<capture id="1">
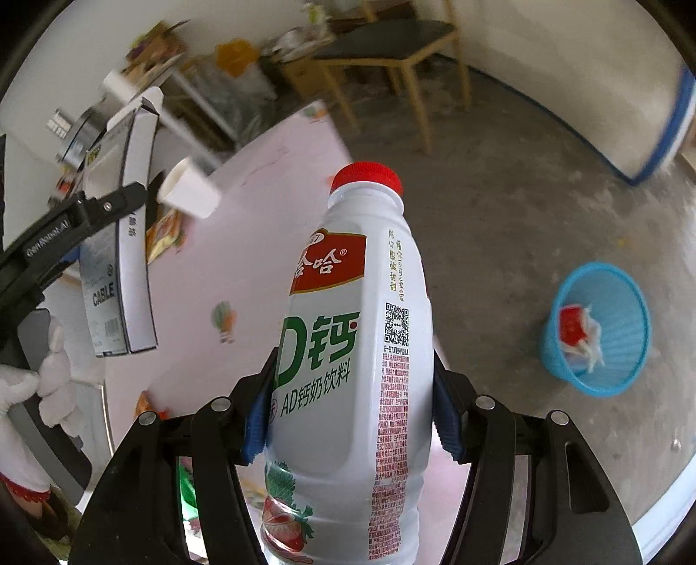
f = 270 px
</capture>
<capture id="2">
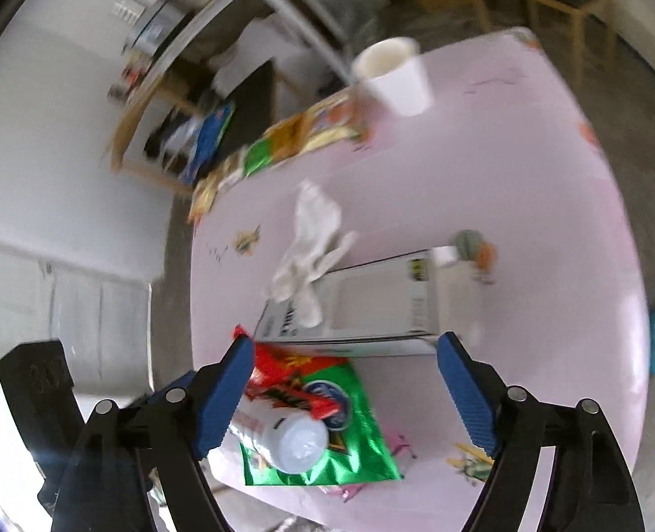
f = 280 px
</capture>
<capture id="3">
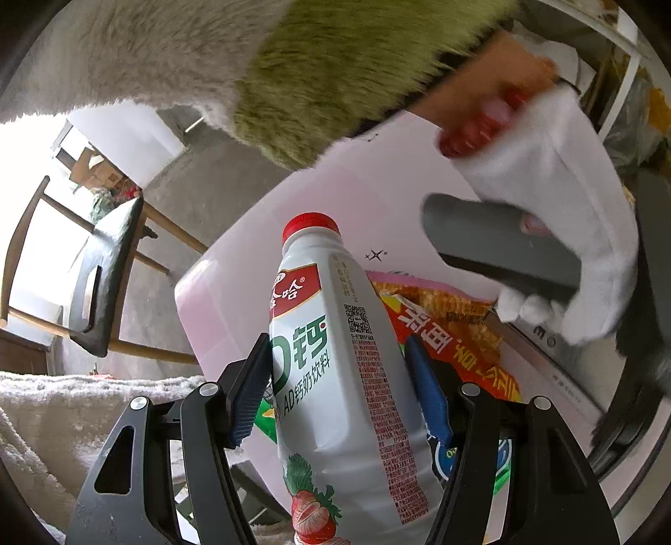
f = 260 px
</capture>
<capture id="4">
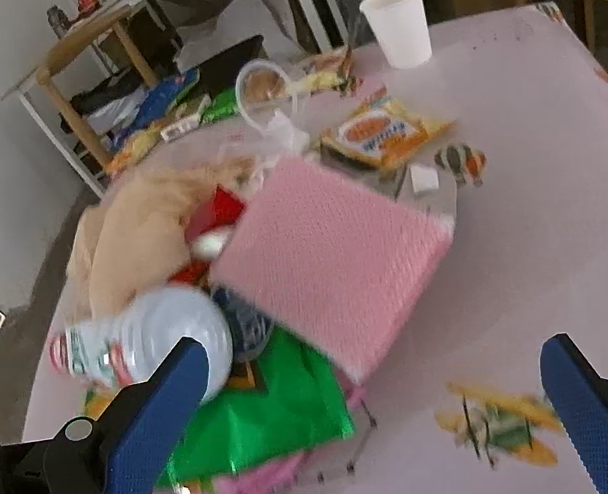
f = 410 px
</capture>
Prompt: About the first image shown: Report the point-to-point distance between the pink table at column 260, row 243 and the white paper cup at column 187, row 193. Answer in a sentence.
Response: They're about 13.7 centimeters apart.

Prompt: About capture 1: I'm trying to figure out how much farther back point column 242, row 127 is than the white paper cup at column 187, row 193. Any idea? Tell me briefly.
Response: Close to 91.8 centimeters.

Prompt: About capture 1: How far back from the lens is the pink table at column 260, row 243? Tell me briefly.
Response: 25.4 centimeters or so.

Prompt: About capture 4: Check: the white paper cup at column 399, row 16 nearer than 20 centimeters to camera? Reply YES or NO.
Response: NO

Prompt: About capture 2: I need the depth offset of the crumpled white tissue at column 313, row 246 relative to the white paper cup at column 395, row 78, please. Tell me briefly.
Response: Around 10.1 centimeters deeper.

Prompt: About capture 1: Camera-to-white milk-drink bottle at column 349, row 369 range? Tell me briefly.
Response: About 7.9 centimeters from the camera.

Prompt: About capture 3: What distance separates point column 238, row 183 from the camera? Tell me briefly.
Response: Around 123.8 centimeters.

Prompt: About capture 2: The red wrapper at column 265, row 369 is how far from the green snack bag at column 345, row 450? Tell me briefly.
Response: Approximately 9.6 centimeters.

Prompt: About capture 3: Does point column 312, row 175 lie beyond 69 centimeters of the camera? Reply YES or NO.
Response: NO

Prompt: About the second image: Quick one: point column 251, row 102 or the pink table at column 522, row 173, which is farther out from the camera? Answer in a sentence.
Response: I'd go with point column 251, row 102.

